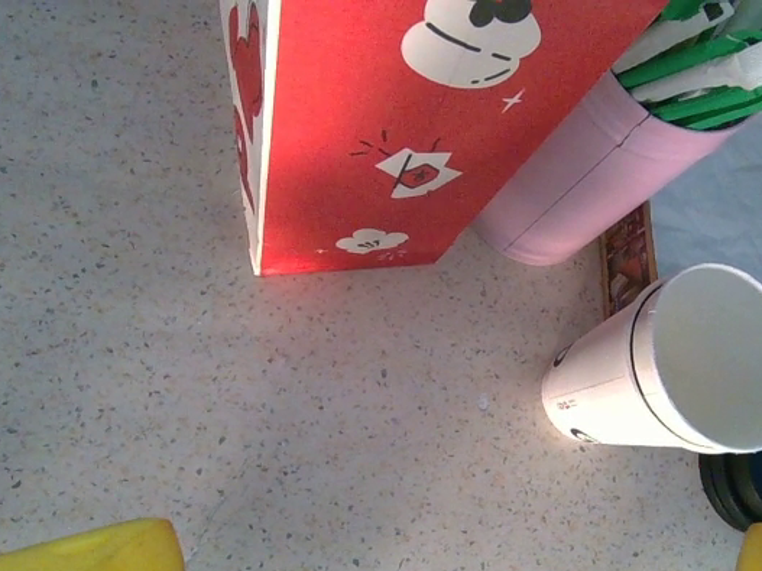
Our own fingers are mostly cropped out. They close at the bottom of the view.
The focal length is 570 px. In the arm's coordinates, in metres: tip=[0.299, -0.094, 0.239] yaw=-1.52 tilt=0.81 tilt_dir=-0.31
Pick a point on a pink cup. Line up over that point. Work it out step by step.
Pink cup: pixel (612, 155)
Going straight down, the gripper lands at: (311, 519)
Offset right in the picture: about 0.111 m
Offset up in the picture: about 0.164 m
Picture right, in the arm's axes = (cos(yaw), sin(yaw)) = (cos(-1.52), sin(-1.52)) = (0.051, -0.999)
Picture up, in the arm's axes = (-sin(yaw), cos(yaw)) = (0.999, 0.051)
Move = offset right * picture right + offset up * picture up = 0.111 * (0.051, -0.999) + 0.164 * (0.999, 0.051) = (0.169, -0.103) m
New position = tip + move = (0.299, -0.094) + (0.169, -0.103) = (0.468, -0.197) m
Length of the move = sqrt(0.169^2 + (-0.103)^2) = 0.198 m
Already lined up (within 0.02 m)? 0.198 >= 0.02, so no
